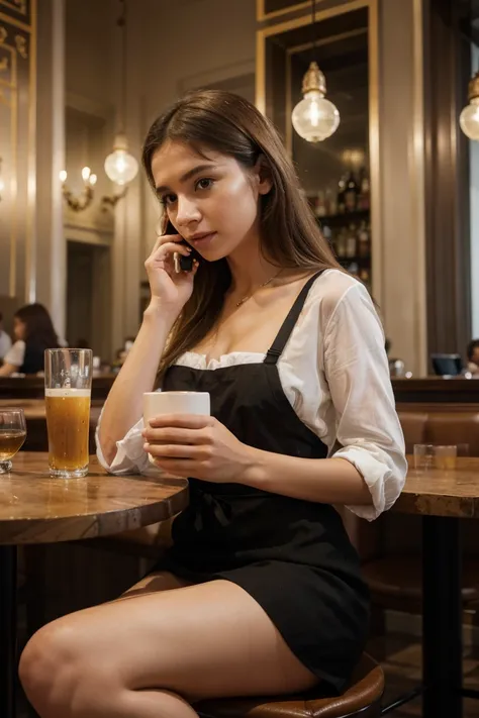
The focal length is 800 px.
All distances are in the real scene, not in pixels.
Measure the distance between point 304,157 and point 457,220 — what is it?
159 centimetres

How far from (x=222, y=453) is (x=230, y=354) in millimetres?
288

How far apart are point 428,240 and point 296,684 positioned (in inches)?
199

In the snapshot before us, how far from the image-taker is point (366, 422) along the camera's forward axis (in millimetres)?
1270

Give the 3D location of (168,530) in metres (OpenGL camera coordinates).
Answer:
(-0.23, -0.55, -2.54)

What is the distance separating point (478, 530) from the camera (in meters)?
2.65

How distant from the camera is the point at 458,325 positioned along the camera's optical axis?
583 cm

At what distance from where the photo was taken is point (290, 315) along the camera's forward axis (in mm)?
1389

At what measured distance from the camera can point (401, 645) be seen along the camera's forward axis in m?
3.02

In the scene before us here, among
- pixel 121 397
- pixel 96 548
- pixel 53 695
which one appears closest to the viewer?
pixel 53 695

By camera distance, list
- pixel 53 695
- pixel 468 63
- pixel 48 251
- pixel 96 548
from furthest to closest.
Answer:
1. pixel 48 251
2. pixel 468 63
3. pixel 96 548
4. pixel 53 695

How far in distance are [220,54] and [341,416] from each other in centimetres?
696

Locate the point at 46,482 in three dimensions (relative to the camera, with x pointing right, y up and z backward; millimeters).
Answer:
(-308, -198, -1278)

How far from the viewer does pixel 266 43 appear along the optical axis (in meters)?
6.56

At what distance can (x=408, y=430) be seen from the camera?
278 cm

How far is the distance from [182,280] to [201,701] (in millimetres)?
824

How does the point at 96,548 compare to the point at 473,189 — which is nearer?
the point at 96,548

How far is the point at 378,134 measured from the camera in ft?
19.7

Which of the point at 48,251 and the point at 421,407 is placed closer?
the point at 421,407

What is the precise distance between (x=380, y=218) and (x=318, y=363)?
4.86 meters

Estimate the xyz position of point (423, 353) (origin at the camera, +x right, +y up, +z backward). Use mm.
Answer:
(1347, 37, -5828)

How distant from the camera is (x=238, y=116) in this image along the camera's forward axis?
4.81 feet

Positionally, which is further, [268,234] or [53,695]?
[268,234]
